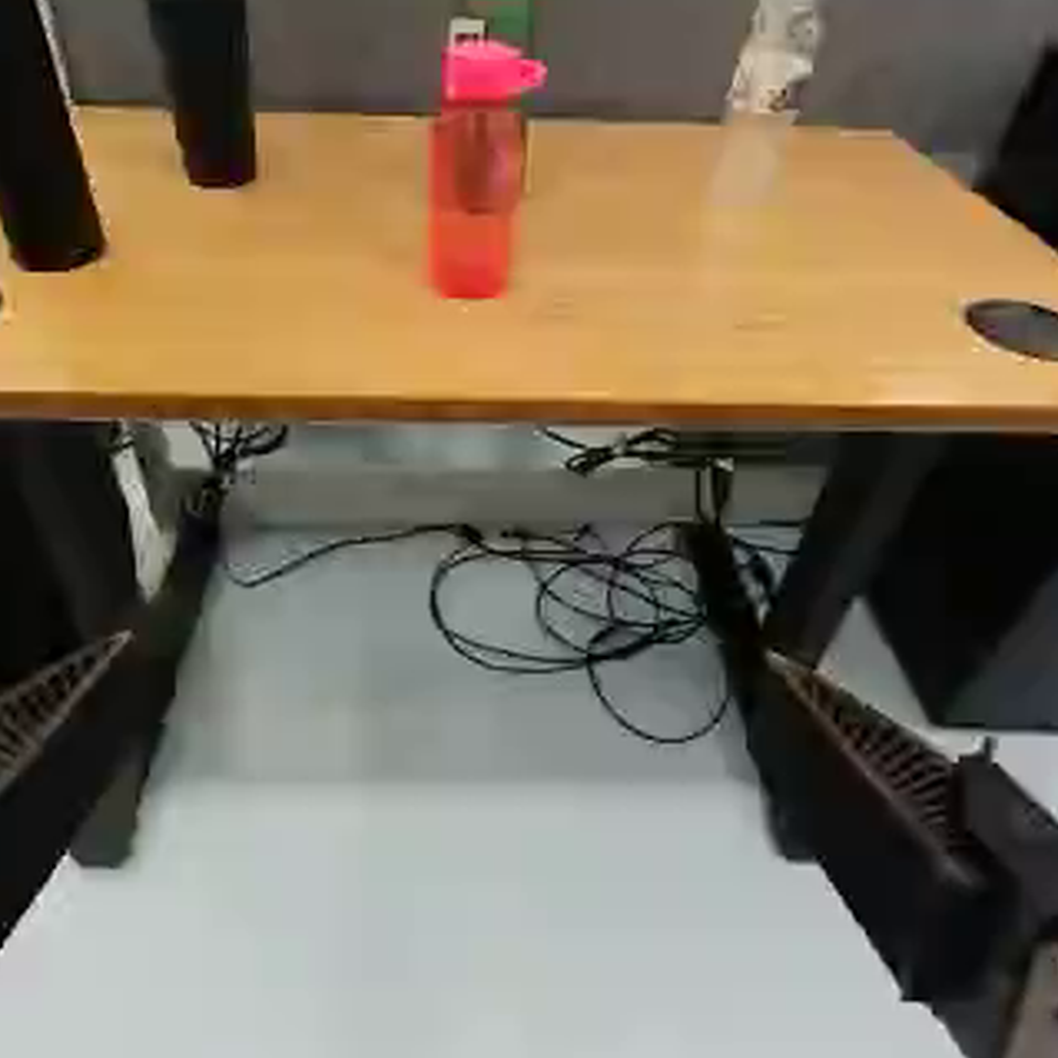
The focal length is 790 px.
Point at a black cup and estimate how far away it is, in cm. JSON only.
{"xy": [203, 81], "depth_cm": 70.2}
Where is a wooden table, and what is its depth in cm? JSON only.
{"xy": [250, 349], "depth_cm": 55.2}
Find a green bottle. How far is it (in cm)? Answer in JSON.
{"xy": [499, 14], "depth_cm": 63.1}
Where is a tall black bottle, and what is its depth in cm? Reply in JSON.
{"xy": [4, 94], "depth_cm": 54.4}
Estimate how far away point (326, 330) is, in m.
0.576
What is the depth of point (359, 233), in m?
0.706
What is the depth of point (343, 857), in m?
0.967
